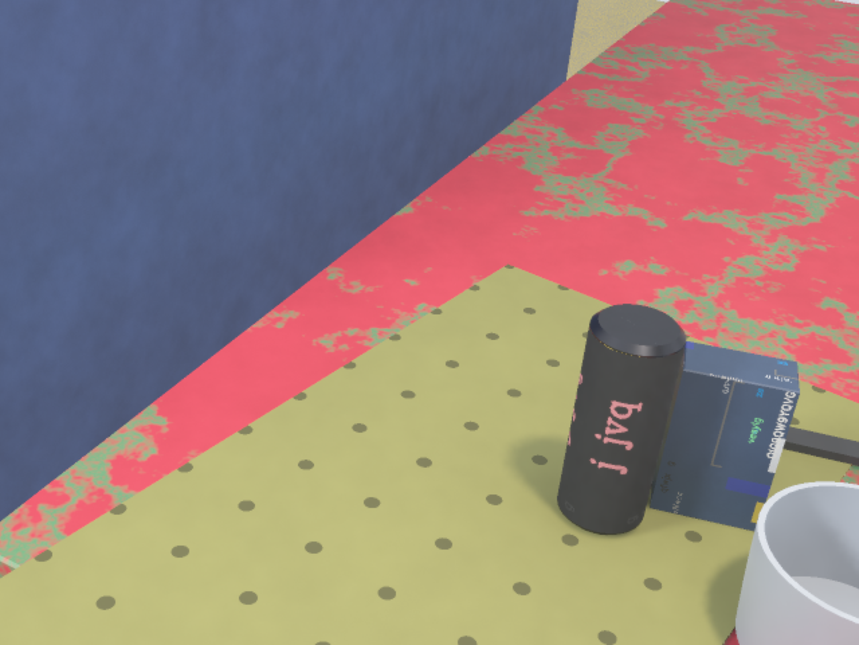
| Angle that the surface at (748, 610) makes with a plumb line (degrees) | 4 |
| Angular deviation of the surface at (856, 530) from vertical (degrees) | 3 |
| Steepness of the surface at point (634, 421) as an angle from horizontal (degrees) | 90 |
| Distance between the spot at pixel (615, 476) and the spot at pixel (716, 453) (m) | 0.067 |
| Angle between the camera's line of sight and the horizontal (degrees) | 31 |
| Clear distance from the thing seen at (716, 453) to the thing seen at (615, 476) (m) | 0.006 |
